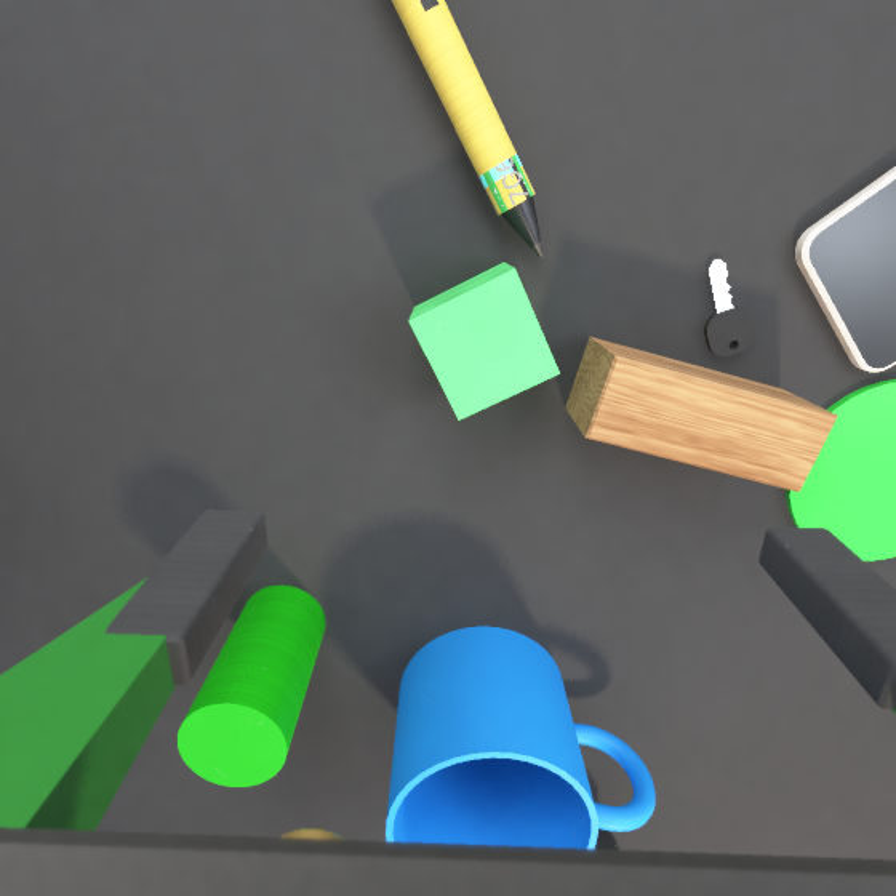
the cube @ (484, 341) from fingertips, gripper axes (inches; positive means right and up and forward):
+0.0, +0.2, +5.3
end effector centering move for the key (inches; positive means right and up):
+4.1, +0.3
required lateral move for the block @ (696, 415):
right
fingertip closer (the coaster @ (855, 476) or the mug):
mug
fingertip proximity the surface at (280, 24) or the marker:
marker
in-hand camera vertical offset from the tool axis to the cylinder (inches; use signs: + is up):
-5.0
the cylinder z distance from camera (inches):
9.4
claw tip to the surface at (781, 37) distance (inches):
9.4
